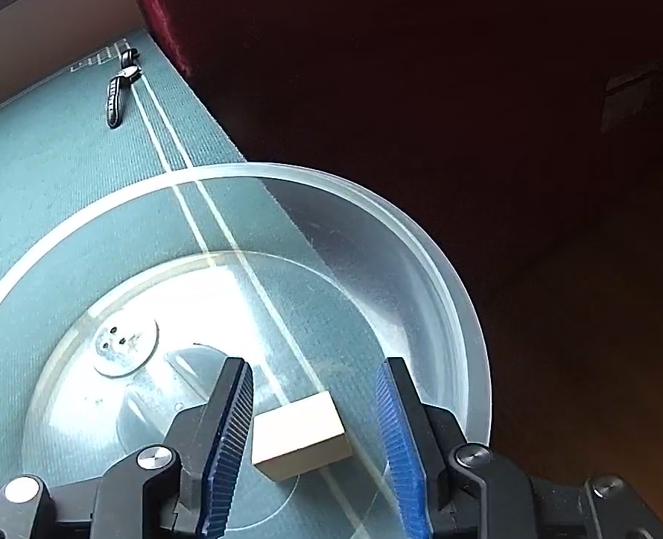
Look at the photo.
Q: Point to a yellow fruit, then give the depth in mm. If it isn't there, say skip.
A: skip
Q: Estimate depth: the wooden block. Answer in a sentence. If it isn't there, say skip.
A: Measured from the camera, the wooden block is 134 mm away.
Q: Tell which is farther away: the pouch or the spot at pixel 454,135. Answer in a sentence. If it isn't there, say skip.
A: skip
